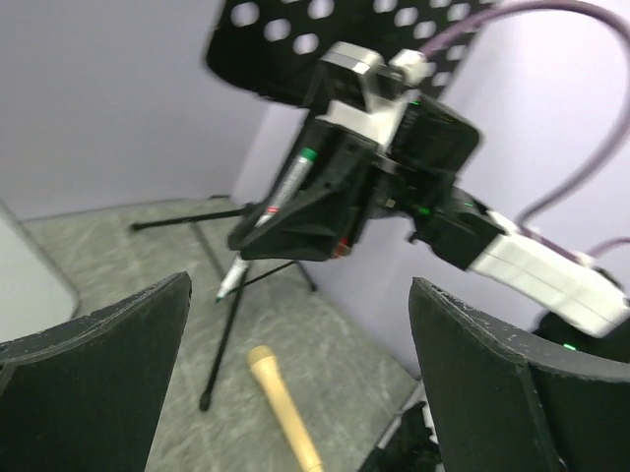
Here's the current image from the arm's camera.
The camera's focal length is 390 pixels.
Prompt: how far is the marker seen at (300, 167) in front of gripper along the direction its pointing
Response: Around 14.5cm

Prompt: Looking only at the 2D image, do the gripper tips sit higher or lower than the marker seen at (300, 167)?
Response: Lower

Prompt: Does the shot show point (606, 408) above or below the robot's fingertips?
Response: Below

